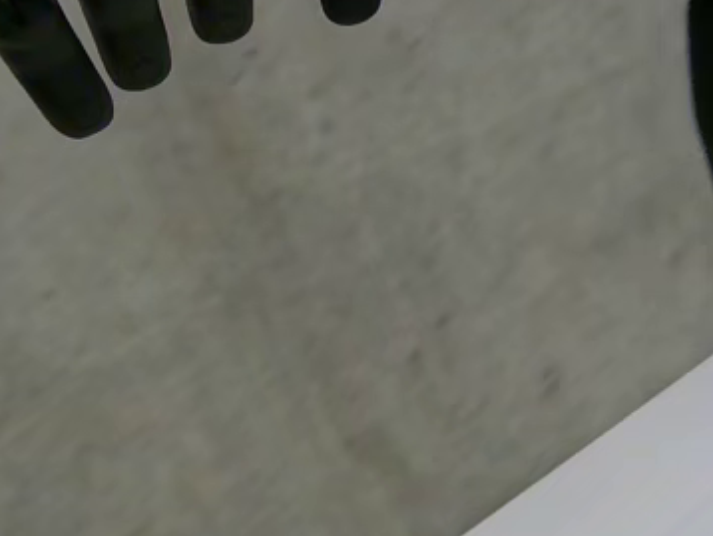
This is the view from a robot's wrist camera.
<question>I wonder if the point at (678, 407) is further away from the camera than the point at (28, 126). Return JSON.</question>
<answer>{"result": true}</answer>
<question>How far from the camera would you say the point at (18, 150) is, in meters? Return JSON.</question>
<answer>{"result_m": 0.533}</answer>
<question>Which is closest to the camera between the point at (128, 309) and the point at (550, 473)? Return JSON.</question>
<answer>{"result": "point at (128, 309)"}</answer>
<question>How far off is the point at (224, 130) from whoever took this picture, in meters? Return JSON.</question>
<answer>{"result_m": 0.593}</answer>
